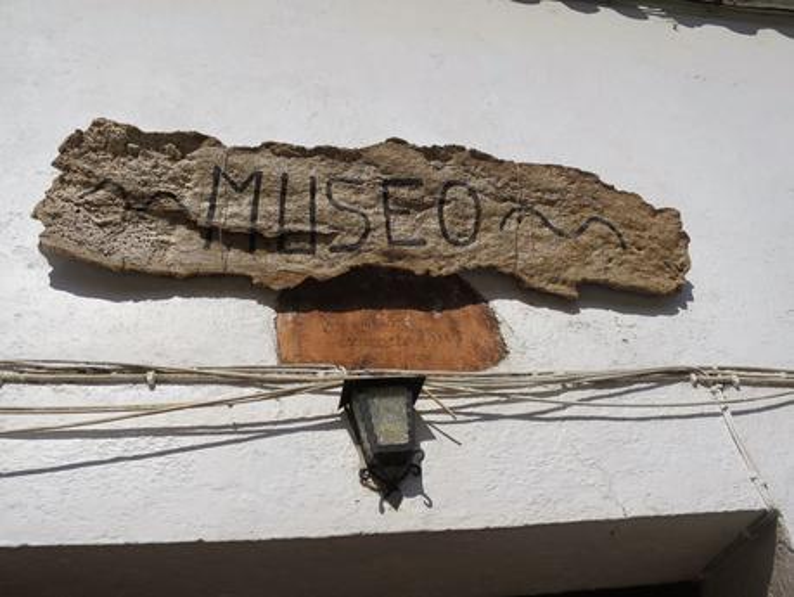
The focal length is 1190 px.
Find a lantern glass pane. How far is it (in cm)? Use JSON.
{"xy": [390, 414], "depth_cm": 317.5}
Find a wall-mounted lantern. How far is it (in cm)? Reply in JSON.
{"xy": [384, 428], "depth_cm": 314.2}
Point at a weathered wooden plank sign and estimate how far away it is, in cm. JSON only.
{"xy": [346, 213], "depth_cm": 361.2}
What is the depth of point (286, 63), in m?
4.056
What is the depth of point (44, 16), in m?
3.963
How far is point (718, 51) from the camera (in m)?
4.663
